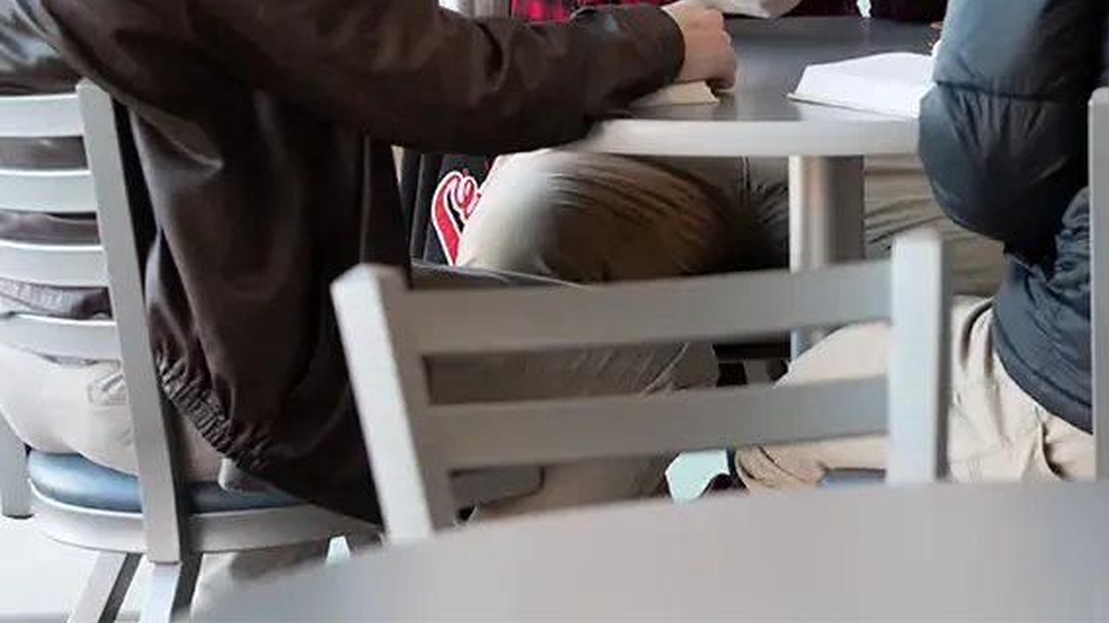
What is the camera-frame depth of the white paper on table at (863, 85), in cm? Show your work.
Edge pixels: (804, 71), (929, 89)
True size across the view ≈ 12.4 cm
Size in pixels = sqrt((929 - 804)^2 + (89 - 71)^2) = 126 px
Focal length ≈ 4350 px
Depth = focal length * true size / size in pixels = 4350 * 12.4 / 126 = 428.1 cm
